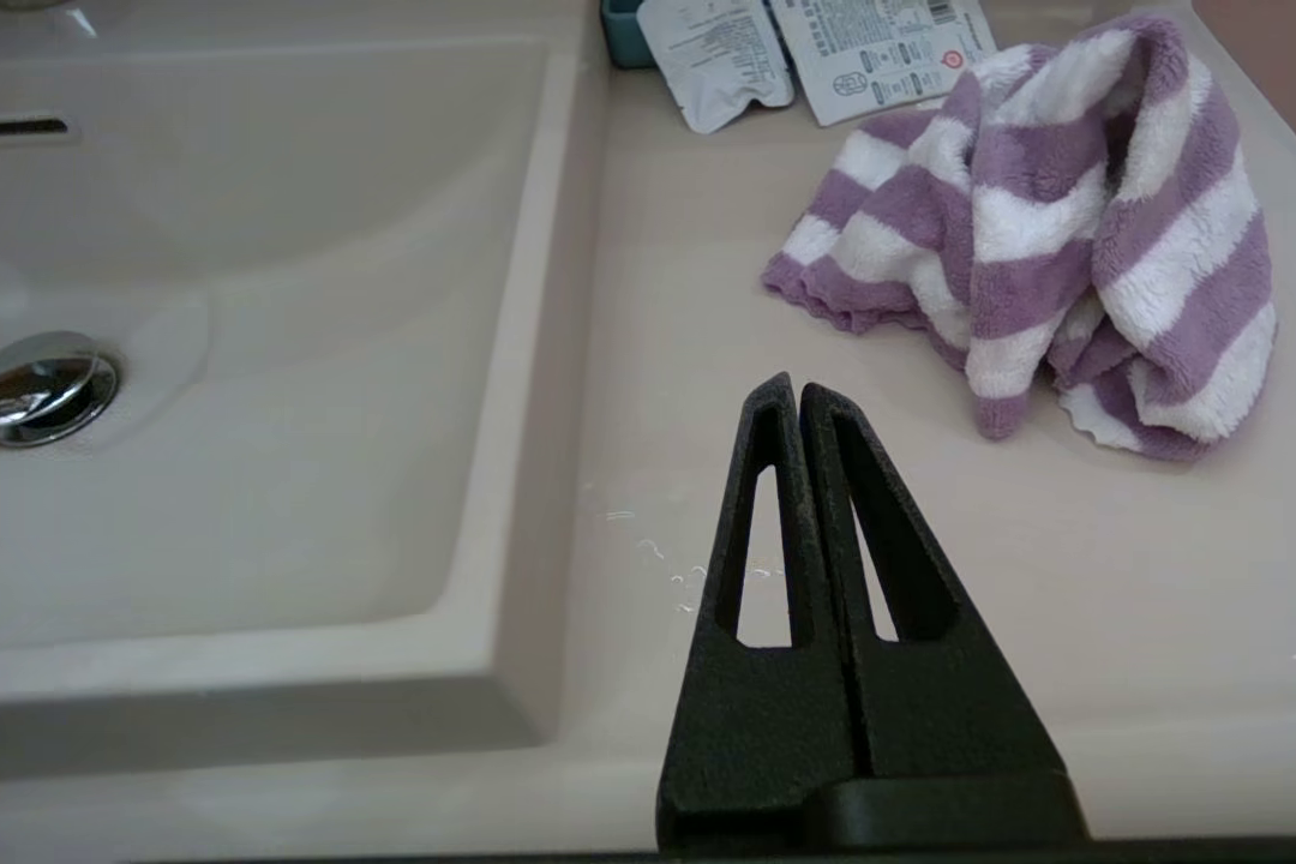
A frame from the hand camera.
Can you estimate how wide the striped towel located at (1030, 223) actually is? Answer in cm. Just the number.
18
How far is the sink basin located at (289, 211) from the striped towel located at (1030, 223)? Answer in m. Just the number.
0.39
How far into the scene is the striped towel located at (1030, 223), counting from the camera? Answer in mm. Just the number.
264
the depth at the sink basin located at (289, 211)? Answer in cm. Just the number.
42
